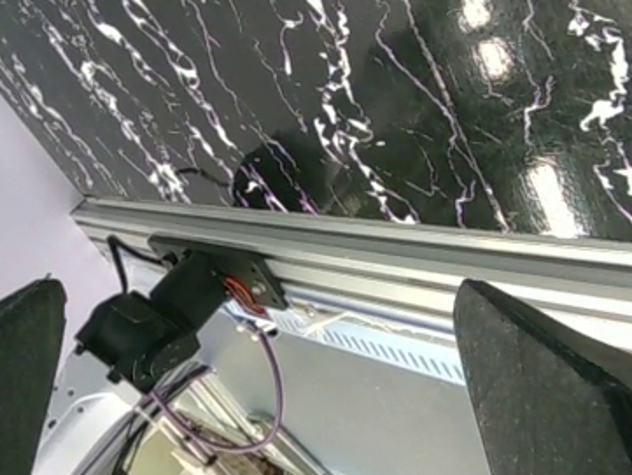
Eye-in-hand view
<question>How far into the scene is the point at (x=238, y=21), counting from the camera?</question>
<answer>Roughly 400 mm.</answer>
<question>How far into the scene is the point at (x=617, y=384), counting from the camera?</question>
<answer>Roughly 91 mm.</answer>
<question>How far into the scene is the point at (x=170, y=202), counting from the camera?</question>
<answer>Roughly 663 mm.</answer>
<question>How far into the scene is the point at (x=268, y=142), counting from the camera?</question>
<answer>Roughly 476 mm.</answer>
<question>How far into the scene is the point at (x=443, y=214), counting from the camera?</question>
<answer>Roughly 416 mm.</answer>
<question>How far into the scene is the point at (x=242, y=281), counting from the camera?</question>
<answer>Roughly 667 mm.</answer>
